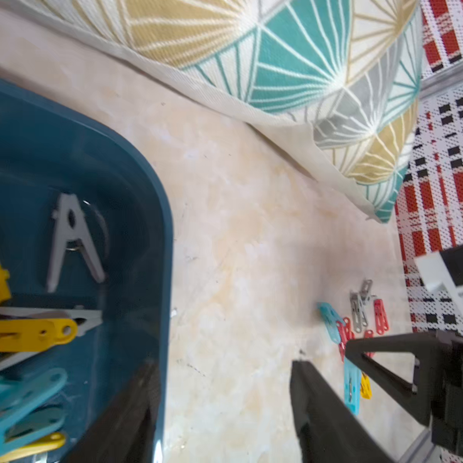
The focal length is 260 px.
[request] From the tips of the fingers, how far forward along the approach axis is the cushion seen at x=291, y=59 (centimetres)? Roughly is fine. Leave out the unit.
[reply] 13
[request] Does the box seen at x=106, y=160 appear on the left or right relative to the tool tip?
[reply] left
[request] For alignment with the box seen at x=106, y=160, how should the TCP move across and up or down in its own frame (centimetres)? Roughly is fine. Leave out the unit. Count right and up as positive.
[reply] [-7, 5]
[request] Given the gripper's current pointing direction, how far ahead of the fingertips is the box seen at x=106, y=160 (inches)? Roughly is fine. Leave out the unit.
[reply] 3
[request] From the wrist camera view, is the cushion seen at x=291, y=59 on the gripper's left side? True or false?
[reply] False
